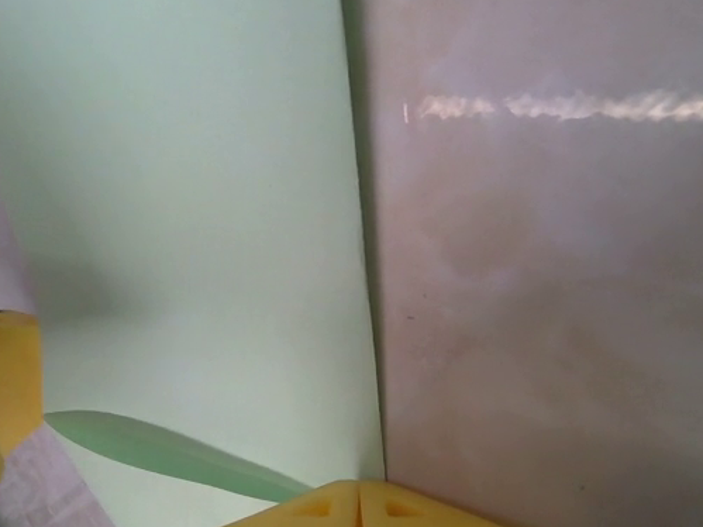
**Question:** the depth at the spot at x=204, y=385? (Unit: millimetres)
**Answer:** ~119 millimetres.

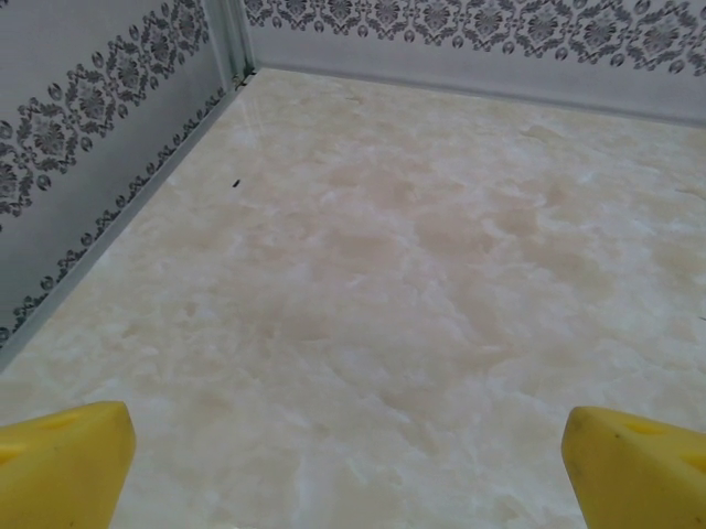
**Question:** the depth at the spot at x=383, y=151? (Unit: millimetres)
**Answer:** ~462 millimetres.

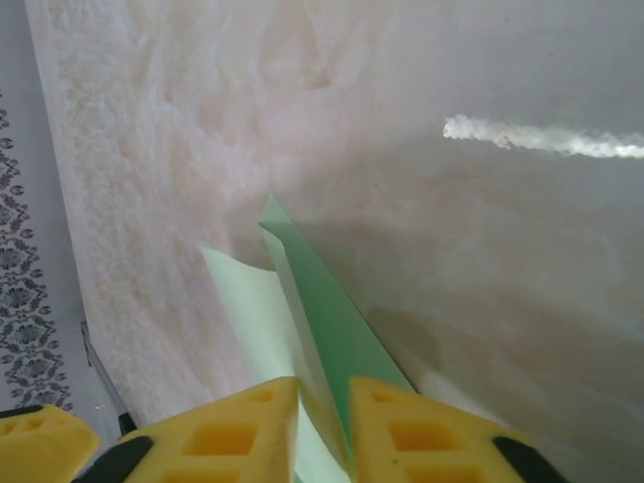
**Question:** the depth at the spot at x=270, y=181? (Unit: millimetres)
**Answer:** ~137 millimetres.

